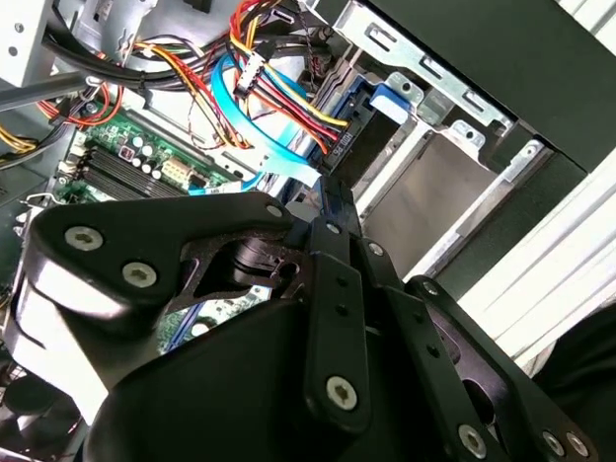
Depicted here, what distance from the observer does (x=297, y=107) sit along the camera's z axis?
0.168m

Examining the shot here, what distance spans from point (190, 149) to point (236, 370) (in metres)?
0.288

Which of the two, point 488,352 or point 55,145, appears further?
point 55,145

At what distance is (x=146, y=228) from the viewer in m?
0.081

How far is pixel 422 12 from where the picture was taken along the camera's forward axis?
0.451 ft

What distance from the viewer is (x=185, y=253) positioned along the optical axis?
0.085 m

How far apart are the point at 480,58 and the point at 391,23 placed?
0.117 ft

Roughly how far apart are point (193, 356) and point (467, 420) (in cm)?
5.1

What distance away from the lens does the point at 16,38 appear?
0.499 ft

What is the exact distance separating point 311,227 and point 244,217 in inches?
1.14

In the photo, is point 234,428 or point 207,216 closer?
point 234,428

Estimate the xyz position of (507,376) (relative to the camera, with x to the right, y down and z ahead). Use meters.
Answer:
(0.049, 0.036, 0.096)

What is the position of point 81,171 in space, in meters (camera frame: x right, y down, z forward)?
(-0.189, -0.050, 0.321)

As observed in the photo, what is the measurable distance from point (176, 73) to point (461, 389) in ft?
0.766

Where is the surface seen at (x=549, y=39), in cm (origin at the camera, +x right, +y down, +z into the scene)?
(8.8, -6.9, 14.1)

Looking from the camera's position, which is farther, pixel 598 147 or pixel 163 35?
pixel 163 35

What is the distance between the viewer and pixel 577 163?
0.529ft

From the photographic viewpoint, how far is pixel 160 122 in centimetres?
31.9

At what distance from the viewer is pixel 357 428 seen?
0.060 meters

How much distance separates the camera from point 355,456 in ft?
0.212

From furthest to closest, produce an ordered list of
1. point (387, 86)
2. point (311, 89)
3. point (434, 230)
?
1. point (311, 89)
2. point (434, 230)
3. point (387, 86)

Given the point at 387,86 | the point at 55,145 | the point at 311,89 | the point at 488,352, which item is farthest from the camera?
the point at 55,145
